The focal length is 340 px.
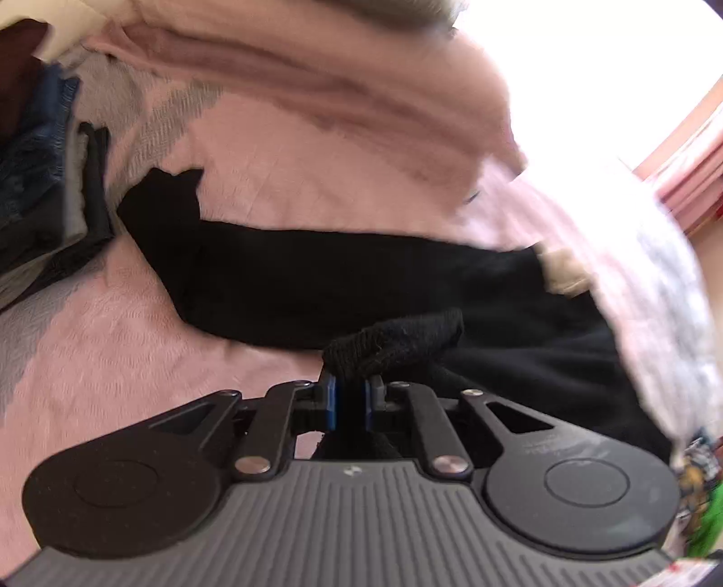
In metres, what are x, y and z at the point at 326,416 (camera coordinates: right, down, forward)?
(-0.008, 0.039, 0.097)

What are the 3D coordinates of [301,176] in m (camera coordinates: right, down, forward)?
(-0.058, -0.126, 0.364)

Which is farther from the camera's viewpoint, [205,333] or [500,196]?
[500,196]

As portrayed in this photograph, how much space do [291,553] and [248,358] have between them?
239 millimetres

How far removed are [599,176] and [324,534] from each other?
0.964 metres

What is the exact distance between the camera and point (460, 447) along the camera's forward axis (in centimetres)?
6.6

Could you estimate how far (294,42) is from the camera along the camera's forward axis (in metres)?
0.375

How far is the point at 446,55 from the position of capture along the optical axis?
0.391 meters

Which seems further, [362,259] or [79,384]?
[362,259]

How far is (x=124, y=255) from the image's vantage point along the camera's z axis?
0.857 ft

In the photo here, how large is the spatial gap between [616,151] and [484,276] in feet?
3.515

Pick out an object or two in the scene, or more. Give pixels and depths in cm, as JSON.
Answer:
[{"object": "black garment", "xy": [343, 275], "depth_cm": 31.3}, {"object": "pink bed", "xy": [113, 361], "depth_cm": 21.7}]

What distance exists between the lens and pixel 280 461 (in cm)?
6.2

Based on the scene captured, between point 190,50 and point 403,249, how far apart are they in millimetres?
440

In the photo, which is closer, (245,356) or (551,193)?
(245,356)

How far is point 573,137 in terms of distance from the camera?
72.8 cm

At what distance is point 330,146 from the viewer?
0.398 m

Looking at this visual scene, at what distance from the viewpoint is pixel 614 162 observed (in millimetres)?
796
